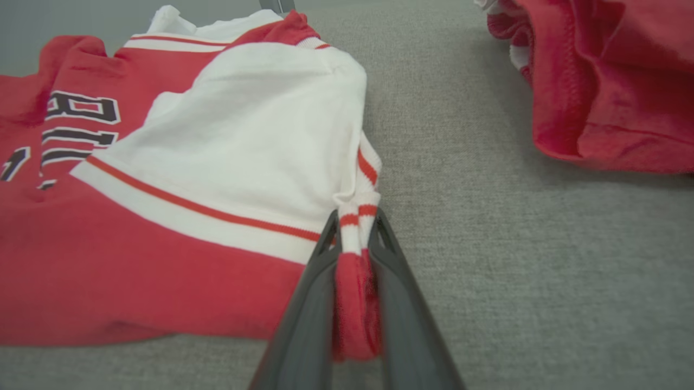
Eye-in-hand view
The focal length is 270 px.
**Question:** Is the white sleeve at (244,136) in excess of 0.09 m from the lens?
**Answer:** Yes

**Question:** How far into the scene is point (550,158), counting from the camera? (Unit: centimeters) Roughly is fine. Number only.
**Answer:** 12

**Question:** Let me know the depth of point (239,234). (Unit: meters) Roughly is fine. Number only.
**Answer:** 0.11

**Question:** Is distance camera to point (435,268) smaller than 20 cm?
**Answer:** Yes

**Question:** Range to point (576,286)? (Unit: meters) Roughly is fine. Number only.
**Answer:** 0.09

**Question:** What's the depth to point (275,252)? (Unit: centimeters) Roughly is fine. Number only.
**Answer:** 10

